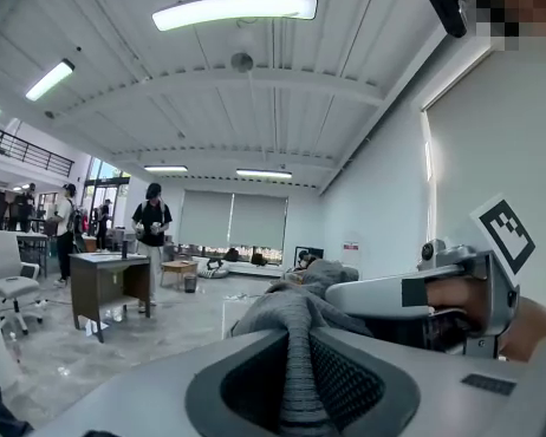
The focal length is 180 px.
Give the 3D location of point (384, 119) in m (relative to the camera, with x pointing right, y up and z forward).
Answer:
(1.420, 1.359, 1.970)

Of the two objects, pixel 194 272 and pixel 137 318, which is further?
pixel 194 272

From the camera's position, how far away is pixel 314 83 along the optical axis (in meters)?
1.624

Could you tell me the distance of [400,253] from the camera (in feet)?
4.623

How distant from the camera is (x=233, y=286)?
379.3cm

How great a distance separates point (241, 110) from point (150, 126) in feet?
5.866

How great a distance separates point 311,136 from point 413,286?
322.3cm

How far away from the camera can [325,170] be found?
4007 mm

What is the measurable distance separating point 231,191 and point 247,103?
9.139ft

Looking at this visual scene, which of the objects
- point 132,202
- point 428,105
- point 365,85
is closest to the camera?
point 428,105

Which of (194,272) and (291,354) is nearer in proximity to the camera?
(291,354)

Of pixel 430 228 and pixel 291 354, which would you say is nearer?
pixel 291 354

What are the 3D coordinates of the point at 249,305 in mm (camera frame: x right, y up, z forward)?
(-403, -1404, 2700)

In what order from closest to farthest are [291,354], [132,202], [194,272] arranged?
1. [291,354]
2. [194,272]
3. [132,202]

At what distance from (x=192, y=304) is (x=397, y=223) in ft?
9.741

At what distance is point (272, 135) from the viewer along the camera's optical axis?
10.025 feet

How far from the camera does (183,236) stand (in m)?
4.850

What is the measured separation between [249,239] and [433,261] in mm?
4676

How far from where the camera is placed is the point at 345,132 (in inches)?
103.42

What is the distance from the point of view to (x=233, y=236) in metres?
4.750

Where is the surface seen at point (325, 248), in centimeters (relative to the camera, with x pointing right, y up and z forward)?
(129.4, -73.7, 422.0)

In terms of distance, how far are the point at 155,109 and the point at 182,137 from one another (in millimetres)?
896

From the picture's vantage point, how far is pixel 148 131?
9.782ft
